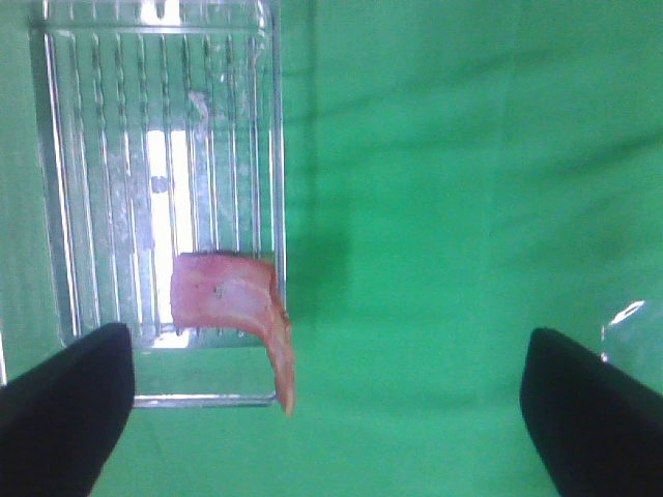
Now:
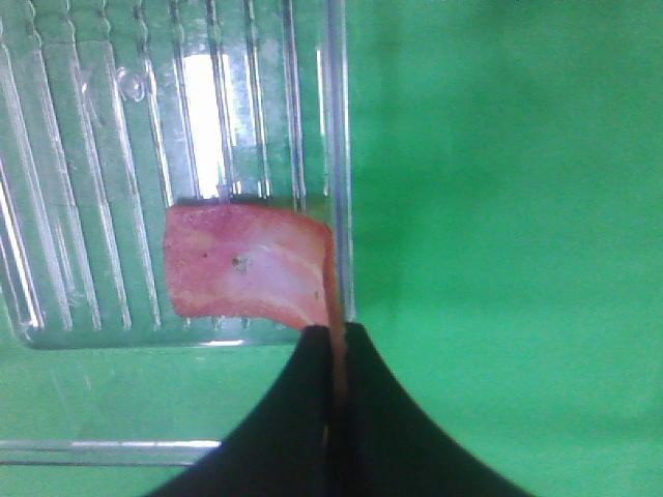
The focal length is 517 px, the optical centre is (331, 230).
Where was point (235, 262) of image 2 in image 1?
[215, 291]
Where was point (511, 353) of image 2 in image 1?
[387, 352]
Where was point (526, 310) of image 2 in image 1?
[394, 323]
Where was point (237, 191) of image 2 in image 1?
[219, 247]
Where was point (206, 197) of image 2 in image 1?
[200, 250]
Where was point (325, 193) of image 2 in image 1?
[273, 249]
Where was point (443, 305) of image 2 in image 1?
[345, 320]
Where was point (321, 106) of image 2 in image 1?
[272, 198]
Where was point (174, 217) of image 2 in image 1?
[179, 263]
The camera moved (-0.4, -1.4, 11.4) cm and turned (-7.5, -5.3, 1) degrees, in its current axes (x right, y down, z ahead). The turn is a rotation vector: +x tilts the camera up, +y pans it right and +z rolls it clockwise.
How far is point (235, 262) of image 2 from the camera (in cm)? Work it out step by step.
Same point in image 1: (215, 291)
Lens distortion: small
With the camera's turn undone = (215, 291) rotated by (7.5, 5.3, -1) degrees = (266, 224)
Parallax in y = 224 - 262 = -38 px
Pixels from centre = 224 - 230 = -6 px
Depth = (focal length * move down - pixels from centre * move ahead) / parallax = (517 * (-1.4) - (-6) * 11.4) / (-38) = (-723.8 - (-68.4)) / (-38) = -655.4 / (-38) = 17.2 cm
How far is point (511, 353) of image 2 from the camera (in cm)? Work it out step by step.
Same point in image 1: (387, 352)
Lens distortion: small
With the camera's turn undone = (387, 352) rotated by (7.5, 5.3, -1) degrees = (436, 282)
Parallax in x = 436 - 511 = -75 px
Pixels from centre = 436 - 331 = 105 px
Depth = (focal length * move right - pixels from centre * move ahead) / parallax = (517 * (-0.4) - 105 * 11.4) / (-75) = (-206.8 - 1197) / (-75) = -1403.8 / (-75) = 18.7 cm
